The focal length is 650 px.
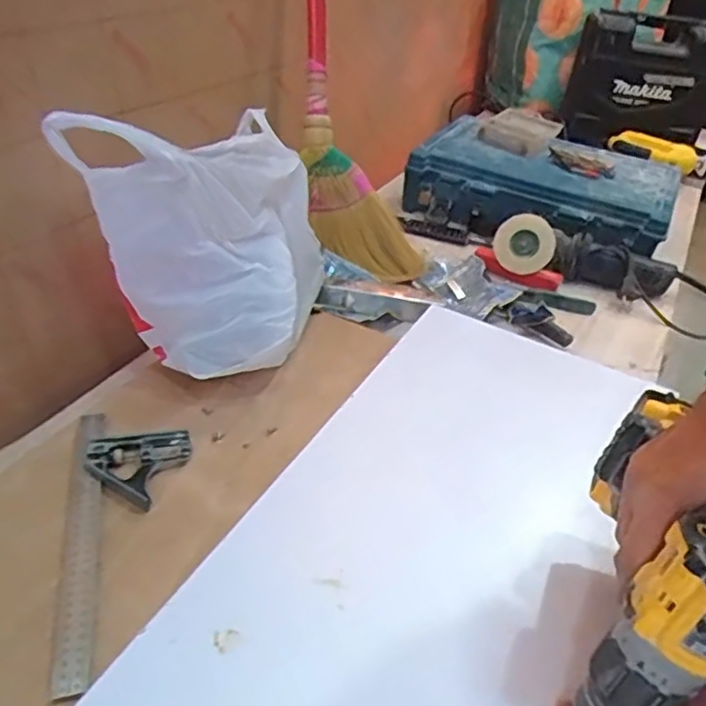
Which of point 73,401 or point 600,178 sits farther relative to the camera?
point 600,178

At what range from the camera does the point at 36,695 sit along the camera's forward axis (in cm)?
48.2

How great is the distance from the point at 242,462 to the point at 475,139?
0.92m

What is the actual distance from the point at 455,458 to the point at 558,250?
1.558 feet

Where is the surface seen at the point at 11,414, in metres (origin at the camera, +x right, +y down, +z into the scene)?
(-0.379, 0.069, 0.718)

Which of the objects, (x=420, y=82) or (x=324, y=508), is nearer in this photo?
(x=324, y=508)

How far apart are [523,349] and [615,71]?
1.02 meters

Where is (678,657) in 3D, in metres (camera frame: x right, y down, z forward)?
(0.177, 0.166, 0.351)

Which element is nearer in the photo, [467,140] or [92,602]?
[92,602]

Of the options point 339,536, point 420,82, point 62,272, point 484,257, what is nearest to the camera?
point 339,536

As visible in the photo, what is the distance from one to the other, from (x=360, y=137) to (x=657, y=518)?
1328 mm

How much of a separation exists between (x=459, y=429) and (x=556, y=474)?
0.458ft

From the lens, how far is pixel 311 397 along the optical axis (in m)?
0.79

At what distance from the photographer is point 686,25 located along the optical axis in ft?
5.18

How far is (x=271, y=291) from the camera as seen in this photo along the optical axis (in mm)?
728

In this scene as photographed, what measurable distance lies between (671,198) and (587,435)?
0.57m

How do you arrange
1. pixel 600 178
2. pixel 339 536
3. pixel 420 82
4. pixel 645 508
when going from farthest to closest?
pixel 420 82
pixel 600 178
pixel 339 536
pixel 645 508

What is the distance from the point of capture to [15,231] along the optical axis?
0.68 meters

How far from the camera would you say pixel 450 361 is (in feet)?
2.90

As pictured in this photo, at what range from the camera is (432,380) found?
0.85 m

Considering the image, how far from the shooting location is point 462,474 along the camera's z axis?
764 mm

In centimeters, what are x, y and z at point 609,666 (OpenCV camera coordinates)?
(15.5, 18.9, 38.9)

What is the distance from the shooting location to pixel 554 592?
22.39 inches
